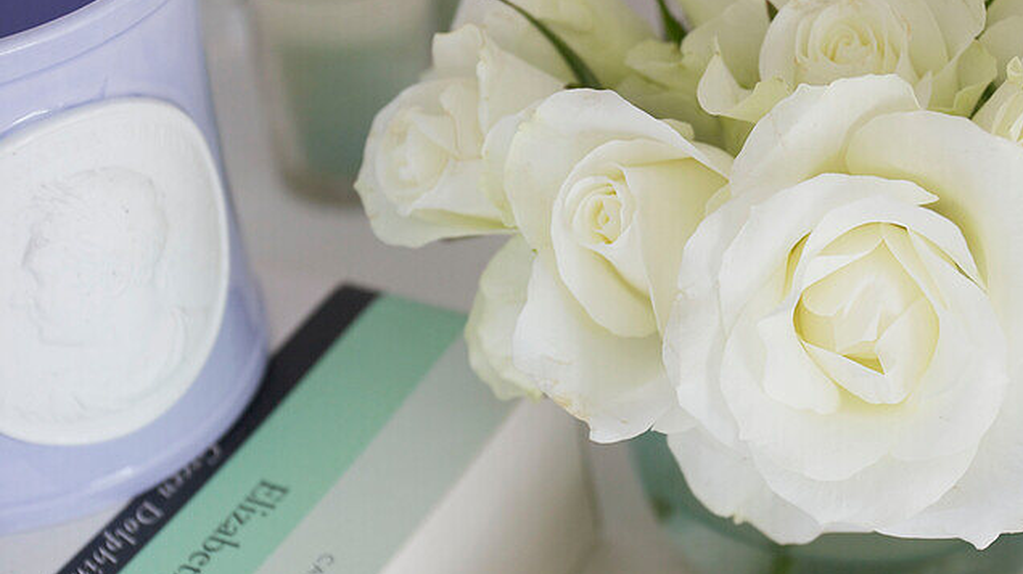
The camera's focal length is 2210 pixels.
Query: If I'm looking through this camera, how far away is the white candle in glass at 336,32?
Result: ~61.2 cm.
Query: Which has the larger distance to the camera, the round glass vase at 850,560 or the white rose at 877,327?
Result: The round glass vase.
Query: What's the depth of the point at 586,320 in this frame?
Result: ~42.9 cm.
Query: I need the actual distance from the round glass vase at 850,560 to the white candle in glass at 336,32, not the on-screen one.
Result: ~21.9 cm.
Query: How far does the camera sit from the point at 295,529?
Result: ~47.8 cm.
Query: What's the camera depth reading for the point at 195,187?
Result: ~48.1 cm.
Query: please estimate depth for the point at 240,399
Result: ~51.1 cm.
